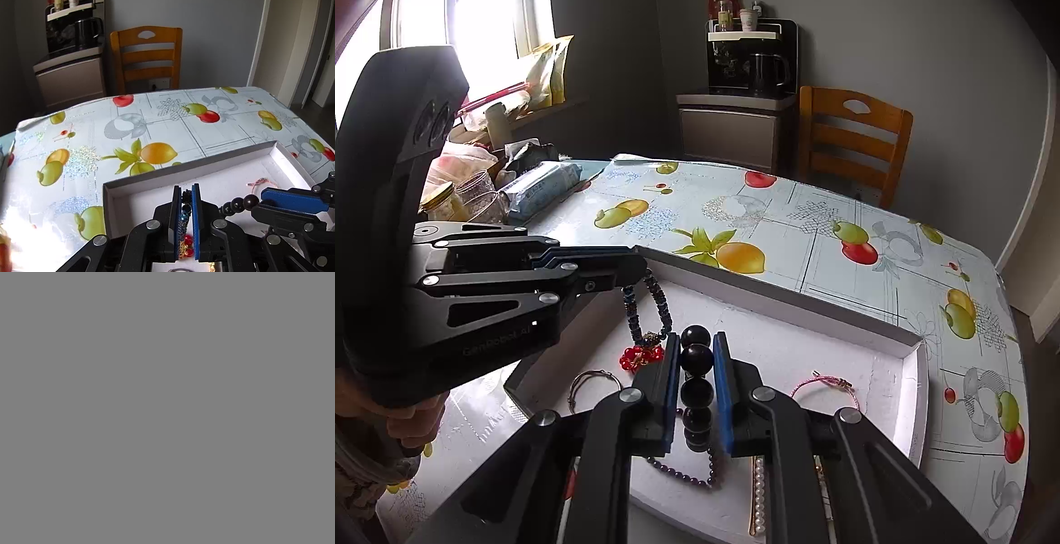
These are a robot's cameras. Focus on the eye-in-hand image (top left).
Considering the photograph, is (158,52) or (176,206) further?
(158,52)

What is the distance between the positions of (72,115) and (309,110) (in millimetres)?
2977

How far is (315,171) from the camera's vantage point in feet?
0.835

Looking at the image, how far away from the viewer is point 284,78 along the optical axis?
1.890 metres

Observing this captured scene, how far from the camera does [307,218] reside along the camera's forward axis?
0.078 m

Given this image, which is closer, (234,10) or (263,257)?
(263,257)

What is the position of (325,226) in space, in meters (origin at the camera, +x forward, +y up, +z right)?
(0.064, -0.058, 0.101)

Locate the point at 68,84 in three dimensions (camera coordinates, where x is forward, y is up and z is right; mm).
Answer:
(805, 285, -548)

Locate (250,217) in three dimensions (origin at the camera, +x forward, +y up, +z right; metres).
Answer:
(0.199, -0.112, 0.113)

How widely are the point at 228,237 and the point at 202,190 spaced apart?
178mm

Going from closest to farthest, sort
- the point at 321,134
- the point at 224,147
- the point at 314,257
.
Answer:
the point at 314,257 < the point at 224,147 < the point at 321,134

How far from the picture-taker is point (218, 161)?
0.250 meters

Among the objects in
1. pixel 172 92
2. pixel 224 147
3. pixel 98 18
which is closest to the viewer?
pixel 224 147

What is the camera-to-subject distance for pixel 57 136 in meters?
0.332

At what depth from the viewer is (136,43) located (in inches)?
35.55

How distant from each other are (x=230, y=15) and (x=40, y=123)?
1448mm

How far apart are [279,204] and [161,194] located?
0.160 meters

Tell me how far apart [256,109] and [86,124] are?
433mm

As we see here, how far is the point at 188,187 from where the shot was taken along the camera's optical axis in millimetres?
242

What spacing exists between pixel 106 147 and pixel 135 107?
0.471 ft

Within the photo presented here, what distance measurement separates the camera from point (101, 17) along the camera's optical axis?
2.868 feet

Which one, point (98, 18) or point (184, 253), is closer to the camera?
point (184, 253)

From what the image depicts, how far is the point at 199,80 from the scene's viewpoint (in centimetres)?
145.0
